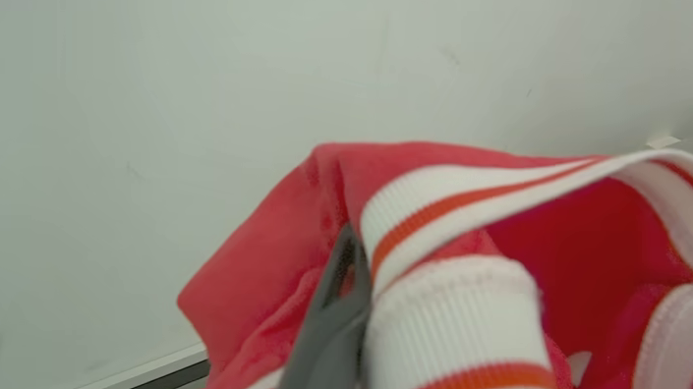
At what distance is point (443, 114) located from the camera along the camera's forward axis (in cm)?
71.9

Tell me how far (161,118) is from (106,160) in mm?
76

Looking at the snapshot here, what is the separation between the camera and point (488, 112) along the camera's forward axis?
75.8 cm

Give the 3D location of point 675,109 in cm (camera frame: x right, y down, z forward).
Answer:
(71.8, -18.6, 100.1)

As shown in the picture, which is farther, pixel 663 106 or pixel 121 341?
pixel 663 106

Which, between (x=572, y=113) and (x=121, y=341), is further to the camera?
(x=572, y=113)

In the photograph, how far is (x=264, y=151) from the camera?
0.619 metres

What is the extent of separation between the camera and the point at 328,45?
586 mm

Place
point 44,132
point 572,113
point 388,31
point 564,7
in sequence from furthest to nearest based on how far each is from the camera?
1. point 572,113
2. point 564,7
3. point 388,31
4. point 44,132

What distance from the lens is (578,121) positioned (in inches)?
34.32

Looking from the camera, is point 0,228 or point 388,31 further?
point 388,31

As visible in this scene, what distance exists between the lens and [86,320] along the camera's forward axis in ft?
2.050

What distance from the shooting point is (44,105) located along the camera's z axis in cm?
48.6

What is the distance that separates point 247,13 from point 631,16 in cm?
66.1

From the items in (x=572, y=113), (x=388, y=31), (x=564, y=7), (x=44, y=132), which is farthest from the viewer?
(x=572, y=113)

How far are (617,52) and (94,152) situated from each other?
83.7 centimetres

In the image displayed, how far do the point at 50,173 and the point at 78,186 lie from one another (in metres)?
0.030

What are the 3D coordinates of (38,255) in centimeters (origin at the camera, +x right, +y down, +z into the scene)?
(-35.2, 7.1, 55.7)

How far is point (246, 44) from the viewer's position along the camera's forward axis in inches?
21.35

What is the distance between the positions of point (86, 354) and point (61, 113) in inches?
13.39

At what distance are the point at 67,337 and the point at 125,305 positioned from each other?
79 millimetres

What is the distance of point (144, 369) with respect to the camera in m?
0.699

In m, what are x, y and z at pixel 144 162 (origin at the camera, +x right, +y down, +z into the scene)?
(-0.229, -0.037, 0.558)
